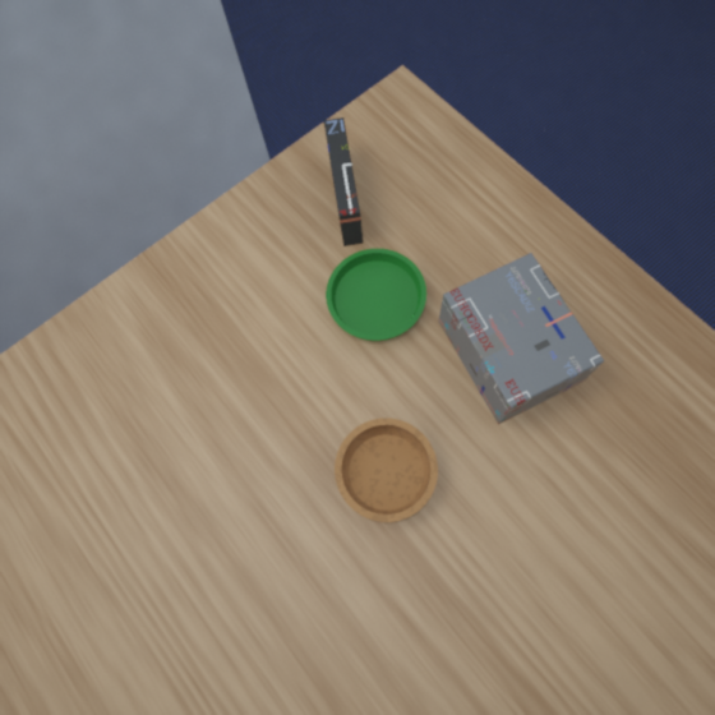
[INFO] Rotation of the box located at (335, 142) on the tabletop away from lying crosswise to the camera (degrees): 82
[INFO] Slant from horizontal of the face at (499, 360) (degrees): 0
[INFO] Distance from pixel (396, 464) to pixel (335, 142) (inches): 9
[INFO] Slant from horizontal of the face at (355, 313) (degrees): 0
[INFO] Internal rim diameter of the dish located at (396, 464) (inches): 2
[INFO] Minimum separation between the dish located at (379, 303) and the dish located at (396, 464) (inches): 2
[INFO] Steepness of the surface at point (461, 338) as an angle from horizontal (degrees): 90
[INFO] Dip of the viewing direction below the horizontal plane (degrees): 71
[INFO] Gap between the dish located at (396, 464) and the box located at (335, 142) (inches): 5
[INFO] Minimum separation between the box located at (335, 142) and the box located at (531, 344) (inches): 3
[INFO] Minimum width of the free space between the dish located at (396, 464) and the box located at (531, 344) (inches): 2
